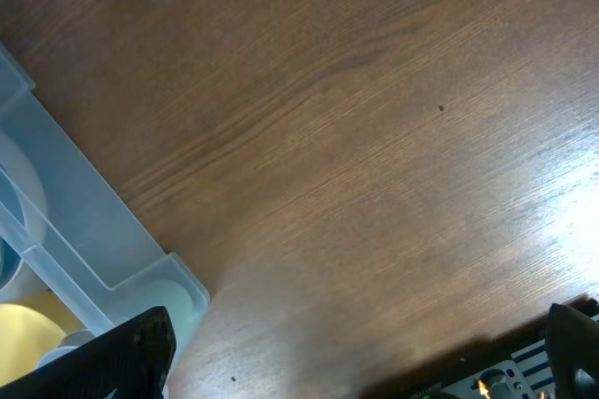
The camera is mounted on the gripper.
left/right + up/down from the tool axis to the yellow bowl at <24, 335>
Use inches.

left: 12.5; down: 8.1

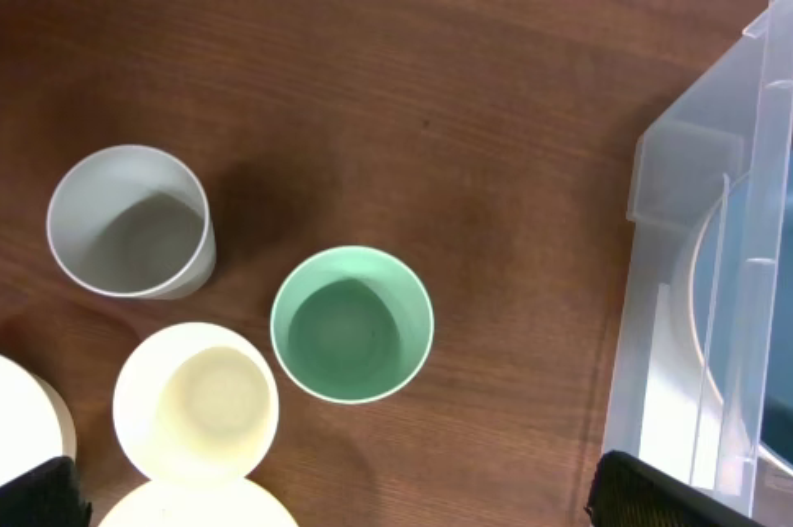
left/right + up/down from the tool axis to the container at <777, 99>
Use inches.

right: 7.3; up: 1.9

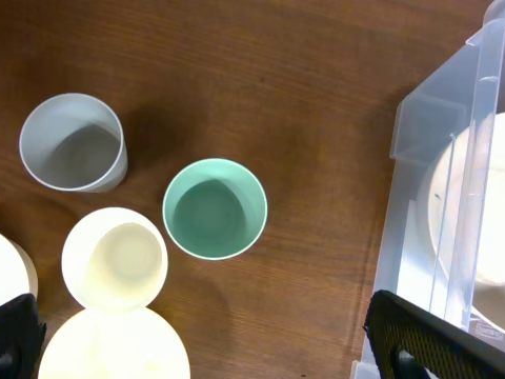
left/right + up/down from the tool axis to the white bowl at <105, 346>
Use inches.

left: 3.7; down: 7.8

